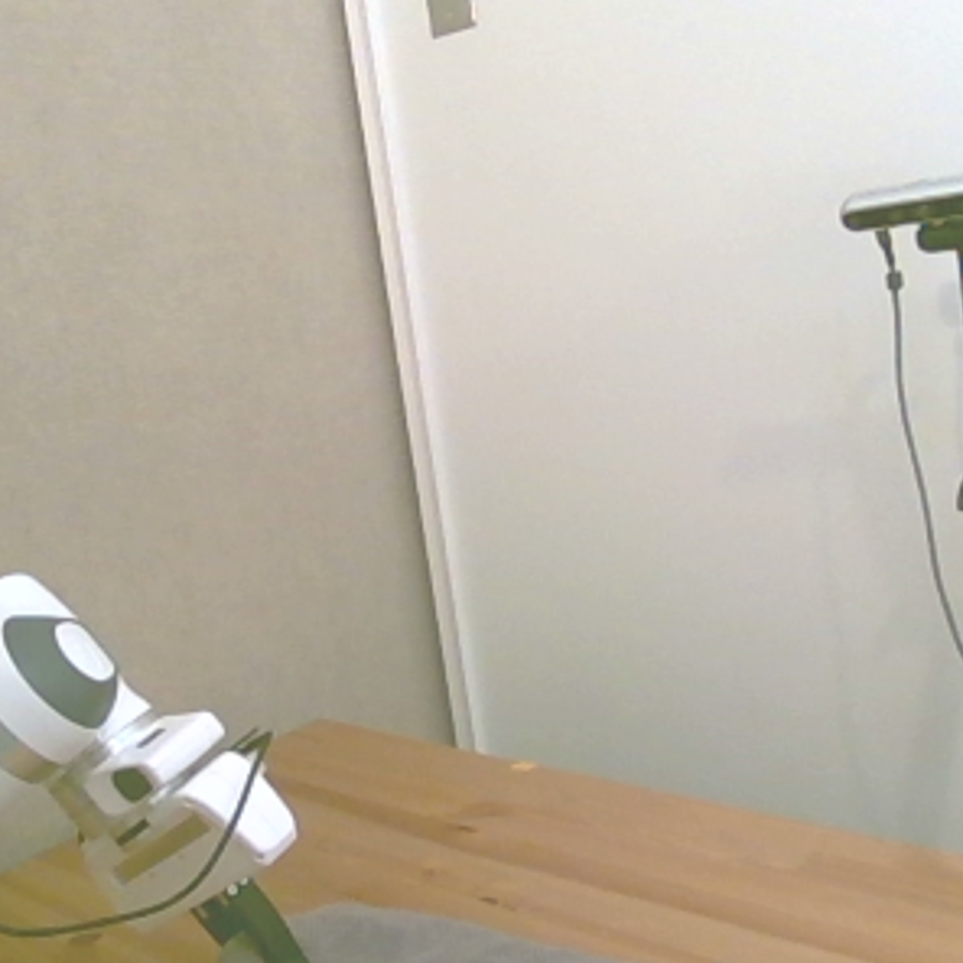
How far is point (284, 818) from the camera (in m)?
0.827
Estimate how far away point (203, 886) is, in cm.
86.1
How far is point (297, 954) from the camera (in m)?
0.884
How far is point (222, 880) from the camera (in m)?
0.846
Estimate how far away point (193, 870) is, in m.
0.857
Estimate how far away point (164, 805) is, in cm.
82.1
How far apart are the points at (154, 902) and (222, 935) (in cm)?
5.5
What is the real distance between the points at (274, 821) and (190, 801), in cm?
5.4
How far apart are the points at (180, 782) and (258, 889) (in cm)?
11.0
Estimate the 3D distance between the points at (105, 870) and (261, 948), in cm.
13.4
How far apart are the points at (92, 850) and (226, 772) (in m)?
0.162
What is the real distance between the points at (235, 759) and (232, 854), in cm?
6.0
